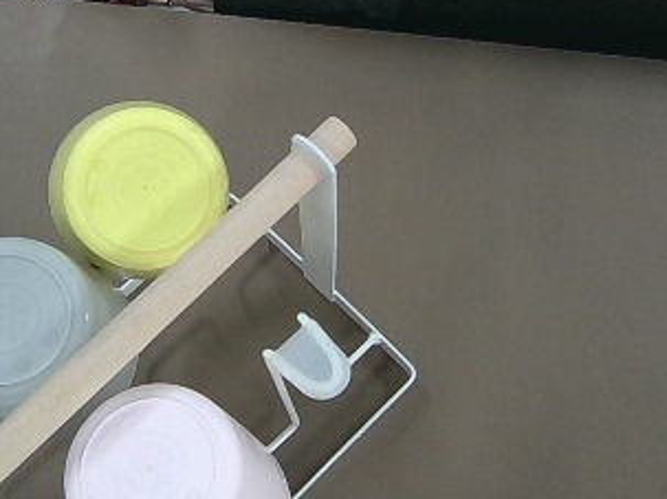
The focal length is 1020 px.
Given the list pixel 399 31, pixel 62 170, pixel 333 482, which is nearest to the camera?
pixel 62 170

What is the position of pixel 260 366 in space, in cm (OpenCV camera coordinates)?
(-3.5, 5.6, 49.5)

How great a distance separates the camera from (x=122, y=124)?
350mm

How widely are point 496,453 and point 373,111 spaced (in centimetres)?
18.4

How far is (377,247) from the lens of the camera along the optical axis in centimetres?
51.4

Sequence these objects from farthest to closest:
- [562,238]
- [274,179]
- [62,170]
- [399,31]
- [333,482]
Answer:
[399,31] > [562,238] > [333,482] > [62,170] > [274,179]

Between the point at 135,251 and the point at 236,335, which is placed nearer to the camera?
the point at 135,251

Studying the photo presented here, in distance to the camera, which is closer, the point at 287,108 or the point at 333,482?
the point at 333,482

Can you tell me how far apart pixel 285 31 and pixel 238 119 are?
0.189ft

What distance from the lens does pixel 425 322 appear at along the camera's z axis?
50.3 centimetres

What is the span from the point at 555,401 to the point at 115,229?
24.2cm

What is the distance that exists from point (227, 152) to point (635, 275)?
213 millimetres

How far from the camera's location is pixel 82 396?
0.318 metres

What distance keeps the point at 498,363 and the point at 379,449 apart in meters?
0.071

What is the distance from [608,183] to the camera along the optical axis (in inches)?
20.75

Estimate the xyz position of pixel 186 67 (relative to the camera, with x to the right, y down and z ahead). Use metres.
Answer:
(-0.079, -0.098, 0.541)

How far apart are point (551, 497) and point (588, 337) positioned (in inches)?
3.09

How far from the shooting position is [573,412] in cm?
49.2

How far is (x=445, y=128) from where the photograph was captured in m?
0.535

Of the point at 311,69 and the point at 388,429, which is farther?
the point at 311,69

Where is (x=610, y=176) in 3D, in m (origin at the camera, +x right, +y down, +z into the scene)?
(0.141, -0.037, 0.528)

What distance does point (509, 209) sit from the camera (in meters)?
0.522

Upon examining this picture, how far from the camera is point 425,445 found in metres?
0.485
